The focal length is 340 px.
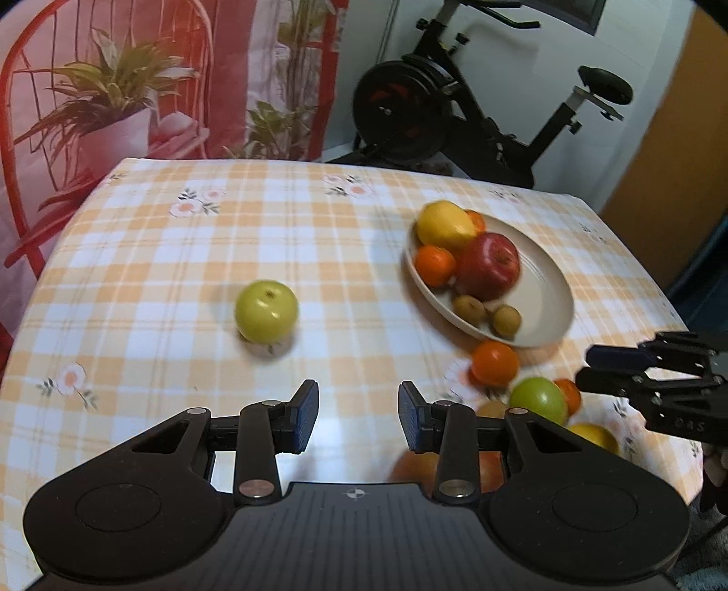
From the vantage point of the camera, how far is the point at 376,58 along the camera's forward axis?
4.318ft

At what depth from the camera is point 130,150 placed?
0.423 m

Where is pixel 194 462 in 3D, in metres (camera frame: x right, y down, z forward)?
(-0.039, 0.037, 0.069)

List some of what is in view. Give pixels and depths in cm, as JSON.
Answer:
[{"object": "checked tablecloth", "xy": [182, 255], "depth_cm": 29.5}, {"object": "lone green apple", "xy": [266, 312], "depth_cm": 22.6}]

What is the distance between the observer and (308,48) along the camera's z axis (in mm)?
680

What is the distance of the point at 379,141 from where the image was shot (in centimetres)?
138.3

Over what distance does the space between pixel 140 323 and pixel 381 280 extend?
218 millimetres

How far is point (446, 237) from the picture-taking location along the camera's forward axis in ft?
1.029

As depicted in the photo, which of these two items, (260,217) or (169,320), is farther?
(260,217)

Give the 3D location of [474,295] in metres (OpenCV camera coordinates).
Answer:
(0.104, -0.011, 0.286)

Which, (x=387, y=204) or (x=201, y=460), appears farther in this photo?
(x=387, y=204)

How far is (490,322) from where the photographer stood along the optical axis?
300mm

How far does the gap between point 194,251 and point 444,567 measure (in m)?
0.325

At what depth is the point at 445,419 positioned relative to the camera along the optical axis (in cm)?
10.0

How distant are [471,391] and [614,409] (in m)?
0.177

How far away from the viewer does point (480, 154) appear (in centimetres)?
119.0

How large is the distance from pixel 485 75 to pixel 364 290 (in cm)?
144.0

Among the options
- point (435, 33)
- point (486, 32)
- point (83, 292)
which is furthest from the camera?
point (486, 32)
